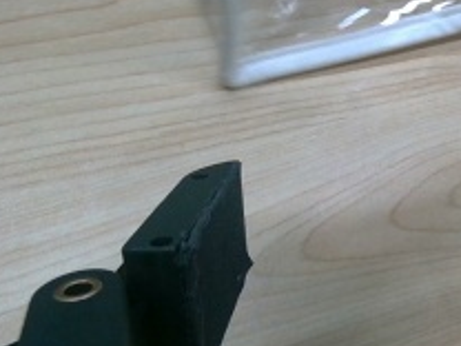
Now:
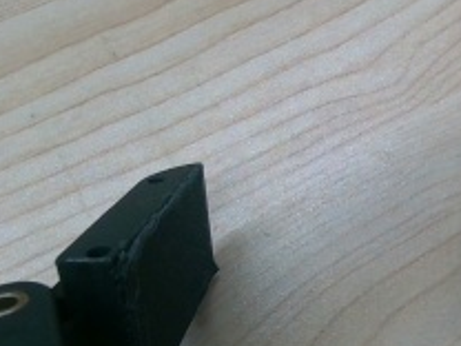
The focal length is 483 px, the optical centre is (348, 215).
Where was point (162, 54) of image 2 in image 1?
[332, 24]
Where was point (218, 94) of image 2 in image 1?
[366, 52]
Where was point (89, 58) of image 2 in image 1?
[286, 17]
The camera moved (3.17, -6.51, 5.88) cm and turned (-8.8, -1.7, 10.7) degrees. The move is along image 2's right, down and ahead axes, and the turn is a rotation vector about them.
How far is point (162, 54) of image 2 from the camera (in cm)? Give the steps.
Match in image 1: (332, 24)
Lens distortion: small
With the camera's turn undone = (332, 24) rotated by (8.8, 1.7, -10.7) degrees = (301, -62)
Disparity in x = 301 - 162 = 139 px
Pixels from centre = 301 - 348 = -47 px
Depth = (focal length * move right - pixels from centre * move ahead) / disparity = (483 * 3.17 - (-47) * 5.88) / 139 = (1531.11 - (-276.36)) / 139 = 1807.47 / 139 = 13.0 cm
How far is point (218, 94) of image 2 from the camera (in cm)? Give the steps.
Match in image 1: (366, 52)
Lens distortion: small
With the camera's turn undone = (366, 52) rotated by (8.8, 1.7, -10.7) degrees = (342, -38)
Disparity in y = -38 - 94 = -132 px
Pixels from centre = -38 - 215 = -253 px
Depth = (focal length * move down - pixels from centre * move ahead) / disparity = (483 * (-6.51) - (-253) * 5.88) / (-132) = (-3144.33 - (-1487.64)) / (-132) = -1656.69 / (-132) = 12.6 cm
